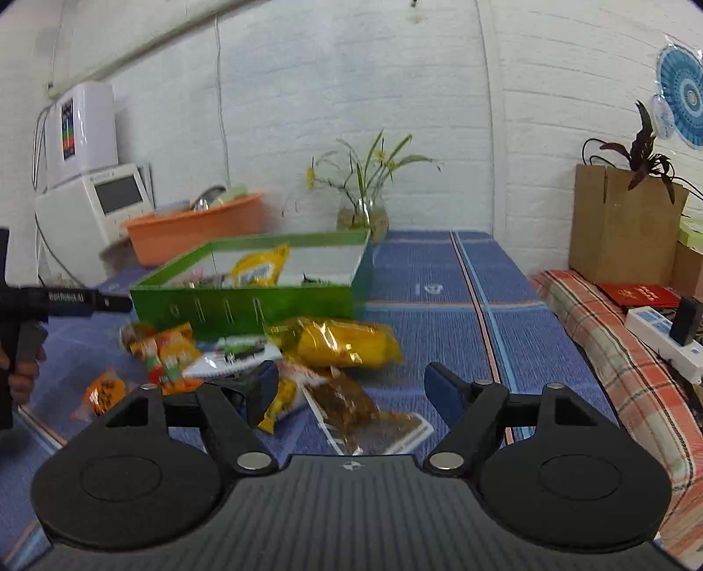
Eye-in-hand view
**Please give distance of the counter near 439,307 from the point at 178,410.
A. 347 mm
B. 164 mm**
A

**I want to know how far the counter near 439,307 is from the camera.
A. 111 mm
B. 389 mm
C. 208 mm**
B

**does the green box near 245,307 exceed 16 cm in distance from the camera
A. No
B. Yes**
B

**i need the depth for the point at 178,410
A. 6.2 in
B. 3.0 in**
B

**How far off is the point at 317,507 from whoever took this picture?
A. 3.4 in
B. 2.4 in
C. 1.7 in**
C

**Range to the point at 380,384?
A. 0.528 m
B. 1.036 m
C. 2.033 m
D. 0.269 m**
D

